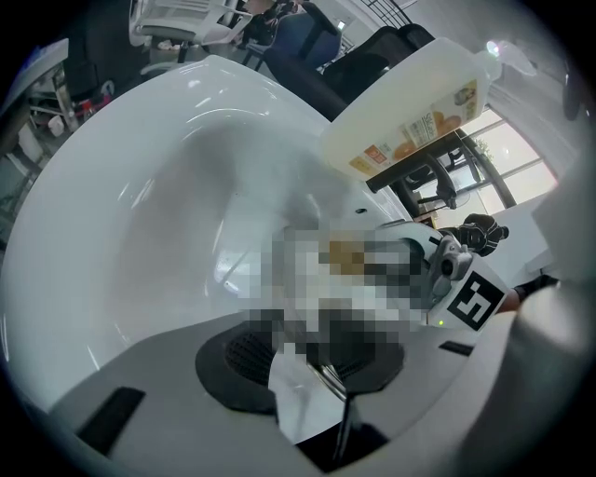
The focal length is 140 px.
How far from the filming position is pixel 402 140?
0.121 m

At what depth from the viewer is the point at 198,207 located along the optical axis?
0.143m

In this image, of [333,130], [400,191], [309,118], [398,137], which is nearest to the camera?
[398,137]

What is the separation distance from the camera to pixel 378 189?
0.781 feet

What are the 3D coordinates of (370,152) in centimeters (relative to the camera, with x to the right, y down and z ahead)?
(8.5, -10.0, 14.1)

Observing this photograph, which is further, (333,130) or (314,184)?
(314,184)

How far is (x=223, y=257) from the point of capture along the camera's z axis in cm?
16.9

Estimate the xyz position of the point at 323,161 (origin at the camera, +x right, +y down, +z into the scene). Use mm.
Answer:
(34, -103, 177)

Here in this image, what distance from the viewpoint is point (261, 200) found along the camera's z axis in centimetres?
20.8

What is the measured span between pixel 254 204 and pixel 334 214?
0.141 metres

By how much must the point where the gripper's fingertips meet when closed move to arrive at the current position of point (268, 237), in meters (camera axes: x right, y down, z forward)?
(-0.054, -0.054, 0.106)

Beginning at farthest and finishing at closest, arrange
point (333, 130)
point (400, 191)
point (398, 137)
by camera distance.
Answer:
point (400, 191) → point (333, 130) → point (398, 137)

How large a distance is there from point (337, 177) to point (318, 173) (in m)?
0.029

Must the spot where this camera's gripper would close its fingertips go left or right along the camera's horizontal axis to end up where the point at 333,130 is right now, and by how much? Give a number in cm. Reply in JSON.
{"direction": "right", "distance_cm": 3.6}

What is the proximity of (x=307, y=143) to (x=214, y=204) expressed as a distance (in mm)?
144

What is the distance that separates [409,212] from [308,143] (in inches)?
48.31

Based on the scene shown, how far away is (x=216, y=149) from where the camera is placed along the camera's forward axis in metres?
0.126

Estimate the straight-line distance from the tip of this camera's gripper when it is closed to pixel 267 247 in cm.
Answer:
12.1

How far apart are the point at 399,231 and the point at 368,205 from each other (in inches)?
4.03

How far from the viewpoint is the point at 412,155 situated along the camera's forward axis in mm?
160

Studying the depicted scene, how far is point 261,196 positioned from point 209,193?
76 mm

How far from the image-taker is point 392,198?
31.9cm

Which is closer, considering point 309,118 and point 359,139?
point 359,139

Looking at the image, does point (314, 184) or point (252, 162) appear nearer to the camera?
point (252, 162)

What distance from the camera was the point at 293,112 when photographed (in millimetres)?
162

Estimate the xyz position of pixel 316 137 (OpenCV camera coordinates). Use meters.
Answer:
(0.025, -0.141, 0.173)
